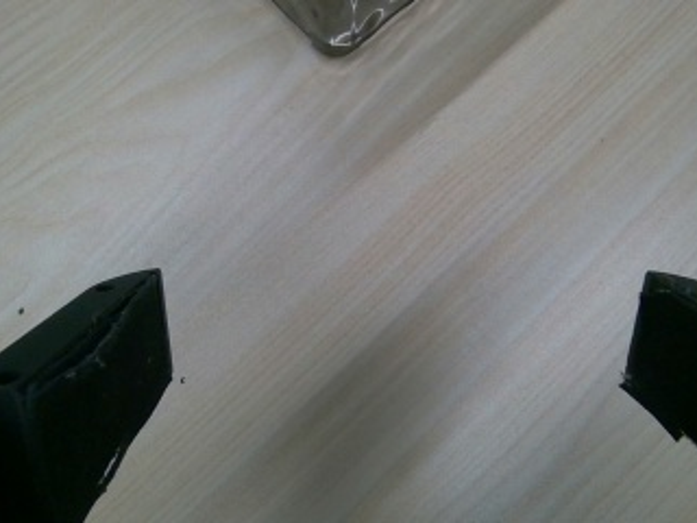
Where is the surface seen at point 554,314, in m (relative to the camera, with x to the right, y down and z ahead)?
(0.068, 0.018, 0.156)

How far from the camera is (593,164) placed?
0.541 feet

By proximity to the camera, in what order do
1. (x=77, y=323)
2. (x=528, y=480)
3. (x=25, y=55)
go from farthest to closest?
1. (x=25, y=55)
2. (x=528, y=480)
3. (x=77, y=323)

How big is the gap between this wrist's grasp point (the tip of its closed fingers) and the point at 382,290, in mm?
43

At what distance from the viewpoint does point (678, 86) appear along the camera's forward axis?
171 mm

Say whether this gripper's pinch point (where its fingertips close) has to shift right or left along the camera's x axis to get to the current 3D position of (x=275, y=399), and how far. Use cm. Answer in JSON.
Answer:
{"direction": "left", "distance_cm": 3.4}

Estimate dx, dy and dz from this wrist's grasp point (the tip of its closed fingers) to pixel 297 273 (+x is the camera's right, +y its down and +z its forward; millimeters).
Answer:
(-28, -4, 44)

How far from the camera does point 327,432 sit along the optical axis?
0.149 m

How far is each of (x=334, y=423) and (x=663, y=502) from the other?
10.7cm

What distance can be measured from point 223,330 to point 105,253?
47 mm

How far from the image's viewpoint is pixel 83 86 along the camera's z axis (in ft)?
0.549

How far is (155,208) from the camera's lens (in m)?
0.160

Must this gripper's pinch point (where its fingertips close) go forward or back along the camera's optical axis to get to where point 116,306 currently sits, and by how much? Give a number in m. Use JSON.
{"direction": "back", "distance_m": 0.038}

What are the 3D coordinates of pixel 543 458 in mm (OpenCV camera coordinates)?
(62, 62, 148)

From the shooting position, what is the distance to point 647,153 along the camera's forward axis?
166 mm

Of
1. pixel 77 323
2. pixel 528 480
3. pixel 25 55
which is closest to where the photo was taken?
pixel 77 323

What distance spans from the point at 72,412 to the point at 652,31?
21.6cm

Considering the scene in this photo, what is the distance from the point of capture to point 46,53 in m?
0.169

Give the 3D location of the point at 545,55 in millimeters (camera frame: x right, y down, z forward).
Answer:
(72, -76, 172)

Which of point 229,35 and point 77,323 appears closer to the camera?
point 77,323

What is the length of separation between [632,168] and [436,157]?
0.070 meters

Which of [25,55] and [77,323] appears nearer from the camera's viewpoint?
[77,323]

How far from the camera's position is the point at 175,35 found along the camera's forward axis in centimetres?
17.1

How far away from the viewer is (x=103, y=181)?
0.162 metres

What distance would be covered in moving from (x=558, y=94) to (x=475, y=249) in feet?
0.217

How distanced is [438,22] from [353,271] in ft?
0.321

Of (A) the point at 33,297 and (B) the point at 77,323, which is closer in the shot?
(B) the point at 77,323
